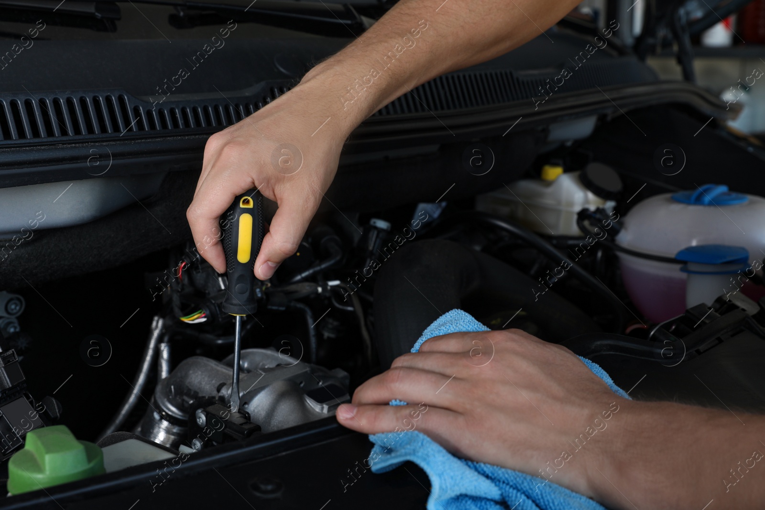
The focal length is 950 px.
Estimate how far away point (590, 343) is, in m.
0.81
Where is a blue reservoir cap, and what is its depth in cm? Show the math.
Pixel: (710, 196)
Opposite edges: (672, 196), (748, 197)
Span in the image = √((748 - 672)² + (197 - 196)²) = 76 px
Real span ≈ 8.9 cm
Distance = focal length · real span / span in the image = 950 · 8.9 / 76 = 111.2 cm
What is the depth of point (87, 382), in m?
0.95
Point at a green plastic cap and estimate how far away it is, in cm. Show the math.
Pixel: (52, 460)
Opposite edges: (7, 470), (100, 449)
Span in the image = √((100 - 7)² + (470 - 449)²) = 95 px
Real span ≈ 6.3 cm
Distance = focal length · real span / span in the image = 950 · 6.3 / 95 = 63.0 cm
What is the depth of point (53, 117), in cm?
75.6
